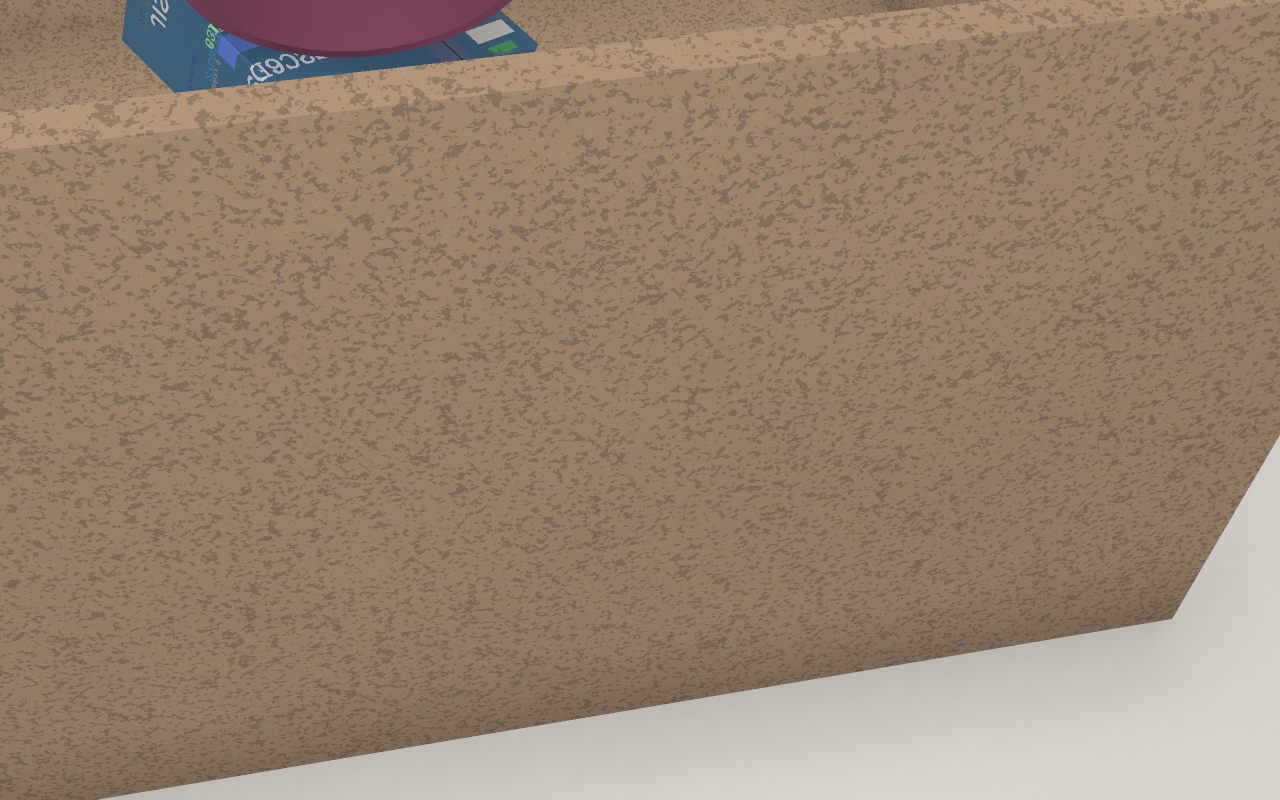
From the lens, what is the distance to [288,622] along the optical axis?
0.357 m

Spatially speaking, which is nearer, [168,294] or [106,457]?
[168,294]

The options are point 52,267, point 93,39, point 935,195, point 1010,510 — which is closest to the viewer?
point 52,267

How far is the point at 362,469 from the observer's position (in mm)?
316

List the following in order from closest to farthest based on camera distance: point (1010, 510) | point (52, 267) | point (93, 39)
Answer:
point (52, 267) < point (1010, 510) < point (93, 39)

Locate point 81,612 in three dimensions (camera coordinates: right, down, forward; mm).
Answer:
(-116, 44, 337)

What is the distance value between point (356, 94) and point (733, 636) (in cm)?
20.1

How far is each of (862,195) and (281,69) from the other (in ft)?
0.640

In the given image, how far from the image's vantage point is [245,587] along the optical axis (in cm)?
34.2

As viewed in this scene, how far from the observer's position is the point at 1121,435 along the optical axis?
36.1cm

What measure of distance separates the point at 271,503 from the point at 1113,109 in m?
0.173

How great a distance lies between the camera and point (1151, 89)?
273mm

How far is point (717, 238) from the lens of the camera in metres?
0.282

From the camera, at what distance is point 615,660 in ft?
1.316

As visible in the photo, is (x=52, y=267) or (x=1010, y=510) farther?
(x=1010, y=510)

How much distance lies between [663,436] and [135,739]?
15.6cm

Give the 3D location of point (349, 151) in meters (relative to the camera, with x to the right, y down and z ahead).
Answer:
(-0.044, -0.038, 0.249)

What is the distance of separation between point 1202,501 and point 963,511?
0.064m

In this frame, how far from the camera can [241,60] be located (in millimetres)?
415

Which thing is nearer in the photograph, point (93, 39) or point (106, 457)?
point (106, 457)

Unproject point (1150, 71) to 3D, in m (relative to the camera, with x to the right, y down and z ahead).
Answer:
(0.084, -0.054, 0.269)

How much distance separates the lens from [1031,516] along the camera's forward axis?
0.383 metres

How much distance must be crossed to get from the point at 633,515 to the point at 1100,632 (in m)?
0.162
